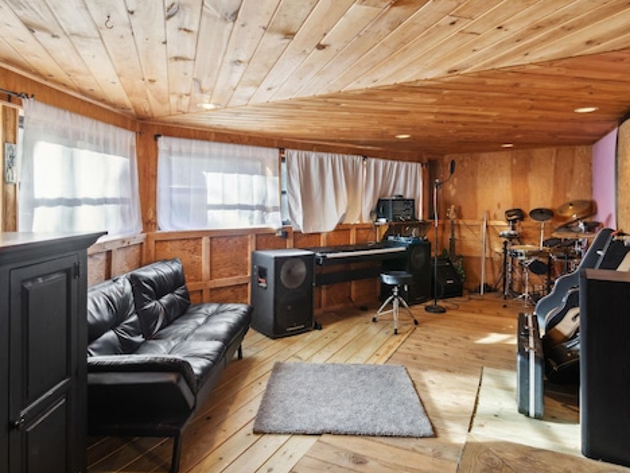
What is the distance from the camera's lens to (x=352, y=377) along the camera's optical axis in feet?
10.3

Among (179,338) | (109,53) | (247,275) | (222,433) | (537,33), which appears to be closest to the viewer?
(537,33)

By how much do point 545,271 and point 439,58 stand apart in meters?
4.16

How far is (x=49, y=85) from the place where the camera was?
2.60 meters

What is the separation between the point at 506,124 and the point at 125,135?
12.0ft

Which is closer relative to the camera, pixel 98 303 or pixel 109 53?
pixel 109 53

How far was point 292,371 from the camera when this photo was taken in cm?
326

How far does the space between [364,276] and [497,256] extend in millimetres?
2332

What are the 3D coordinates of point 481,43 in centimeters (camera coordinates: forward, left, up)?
(184, -80, 93)

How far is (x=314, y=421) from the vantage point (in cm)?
253

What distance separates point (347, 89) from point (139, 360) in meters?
2.08

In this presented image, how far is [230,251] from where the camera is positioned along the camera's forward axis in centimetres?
448

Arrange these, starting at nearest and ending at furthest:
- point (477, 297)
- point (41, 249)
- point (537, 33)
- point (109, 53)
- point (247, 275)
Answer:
point (41, 249)
point (537, 33)
point (109, 53)
point (247, 275)
point (477, 297)

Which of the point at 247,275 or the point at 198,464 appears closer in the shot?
the point at 198,464

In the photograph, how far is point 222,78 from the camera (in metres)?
2.46

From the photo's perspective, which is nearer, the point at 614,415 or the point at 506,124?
the point at 614,415

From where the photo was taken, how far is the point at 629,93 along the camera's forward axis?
266 centimetres

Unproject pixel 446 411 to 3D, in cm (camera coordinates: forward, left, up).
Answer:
(262, -88, -117)

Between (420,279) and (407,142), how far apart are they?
1874 millimetres

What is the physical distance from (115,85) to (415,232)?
4379mm

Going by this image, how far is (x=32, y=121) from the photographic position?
245 centimetres

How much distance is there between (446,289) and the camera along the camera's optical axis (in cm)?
566

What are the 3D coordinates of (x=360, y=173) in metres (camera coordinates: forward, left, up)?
(5.47, -0.64, 0.90)
